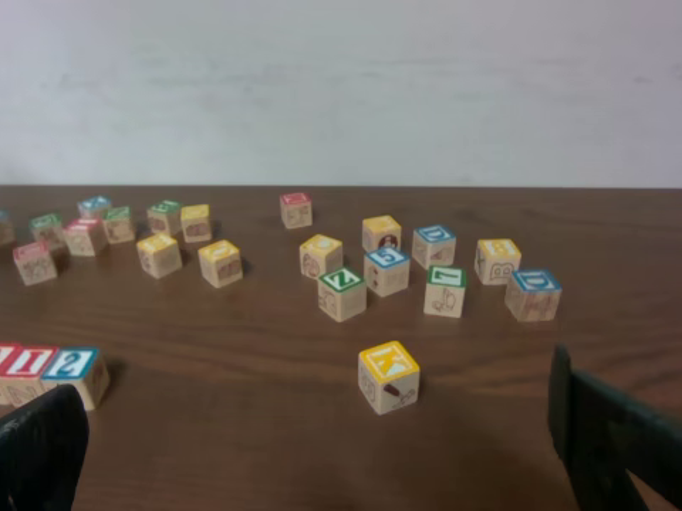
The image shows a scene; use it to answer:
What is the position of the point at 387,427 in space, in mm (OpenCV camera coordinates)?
(29, 109, 294)

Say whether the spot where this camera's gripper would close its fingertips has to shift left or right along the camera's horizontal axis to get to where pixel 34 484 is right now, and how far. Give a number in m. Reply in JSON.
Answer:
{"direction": "left", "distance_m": 0.045}

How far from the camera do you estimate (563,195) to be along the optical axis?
58.8 centimetres

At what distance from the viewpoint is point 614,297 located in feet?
1.345

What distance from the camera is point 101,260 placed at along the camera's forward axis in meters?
0.468

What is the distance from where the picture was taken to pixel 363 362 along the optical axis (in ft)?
0.994

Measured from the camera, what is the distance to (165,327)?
14.89 inches

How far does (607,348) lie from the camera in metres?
0.355

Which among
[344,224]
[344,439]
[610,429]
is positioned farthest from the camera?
[344,224]

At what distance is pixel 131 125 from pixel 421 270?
435 mm

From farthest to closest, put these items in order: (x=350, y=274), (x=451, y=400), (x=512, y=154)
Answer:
1. (x=512, y=154)
2. (x=350, y=274)
3. (x=451, y=400)

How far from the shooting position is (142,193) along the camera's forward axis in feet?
2.029

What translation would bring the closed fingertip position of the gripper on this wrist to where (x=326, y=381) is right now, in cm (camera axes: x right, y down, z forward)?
(-0.4, 5.5, 23.3)

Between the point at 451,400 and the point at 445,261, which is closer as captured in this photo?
the point at 451,400

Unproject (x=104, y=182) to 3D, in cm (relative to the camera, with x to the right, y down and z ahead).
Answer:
(-34.6, -10.7, 64.7)

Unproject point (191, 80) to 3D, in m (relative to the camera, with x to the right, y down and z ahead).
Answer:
(-0.189, -0.221, 0.566)

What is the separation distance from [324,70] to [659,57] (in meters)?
0.367

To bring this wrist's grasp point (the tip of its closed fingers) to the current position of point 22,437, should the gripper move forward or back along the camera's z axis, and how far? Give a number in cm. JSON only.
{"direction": "back", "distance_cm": 2.4}

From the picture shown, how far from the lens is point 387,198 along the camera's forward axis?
1.935 ft

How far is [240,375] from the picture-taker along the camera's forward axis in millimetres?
332

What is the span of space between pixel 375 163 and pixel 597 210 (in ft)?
0.868

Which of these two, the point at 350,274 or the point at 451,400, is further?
the point at 350,274

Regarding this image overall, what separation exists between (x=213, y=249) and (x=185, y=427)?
179 millimetres

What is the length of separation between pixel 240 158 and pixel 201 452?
16.71 inches

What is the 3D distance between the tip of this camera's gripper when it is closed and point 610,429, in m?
0.054

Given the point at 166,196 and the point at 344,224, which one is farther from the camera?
the point at 166,196

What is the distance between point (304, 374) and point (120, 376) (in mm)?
137
